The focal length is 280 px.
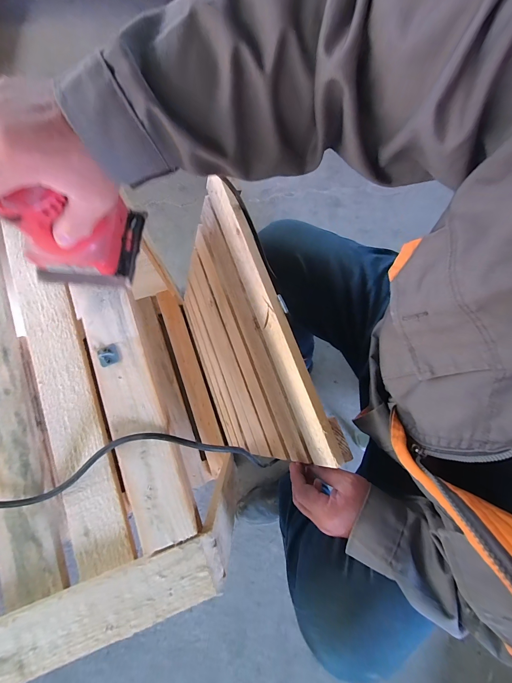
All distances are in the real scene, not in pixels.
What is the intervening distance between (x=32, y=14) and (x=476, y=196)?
1.914 meters

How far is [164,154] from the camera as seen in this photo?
26.0 centimetres

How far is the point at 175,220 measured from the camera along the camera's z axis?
100.6 cm

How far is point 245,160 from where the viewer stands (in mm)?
291

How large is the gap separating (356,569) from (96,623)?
0.323m

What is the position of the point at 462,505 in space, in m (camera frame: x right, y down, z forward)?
(0.147, 0.116, 0.197)

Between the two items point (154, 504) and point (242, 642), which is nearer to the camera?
point (154, 504)

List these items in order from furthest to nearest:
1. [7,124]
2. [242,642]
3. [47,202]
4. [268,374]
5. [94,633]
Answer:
[242,642]
[268,374]
[94,633]
[47,202]
[7,124]

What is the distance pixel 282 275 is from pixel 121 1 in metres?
1.604

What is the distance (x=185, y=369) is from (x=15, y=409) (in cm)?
54.7

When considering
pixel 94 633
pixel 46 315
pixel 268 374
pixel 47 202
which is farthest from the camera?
pixel 268 374

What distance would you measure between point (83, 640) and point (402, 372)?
0.432 m

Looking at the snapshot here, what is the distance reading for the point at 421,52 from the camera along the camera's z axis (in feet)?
0.600

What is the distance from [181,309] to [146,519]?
70.1cm

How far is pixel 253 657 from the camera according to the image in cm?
80.5

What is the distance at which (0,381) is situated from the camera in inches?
13.53

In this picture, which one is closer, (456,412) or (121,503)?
(456,412)

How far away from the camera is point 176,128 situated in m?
0.236

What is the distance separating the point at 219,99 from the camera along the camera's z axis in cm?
23.9

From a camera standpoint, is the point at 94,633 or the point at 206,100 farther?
the point at 94,633

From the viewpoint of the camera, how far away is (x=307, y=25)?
0.221m

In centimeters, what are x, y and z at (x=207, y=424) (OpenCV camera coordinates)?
(-14.7, 25.5, 84.9)

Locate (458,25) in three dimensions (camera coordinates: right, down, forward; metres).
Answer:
(0.119, -0.186, 0.163)
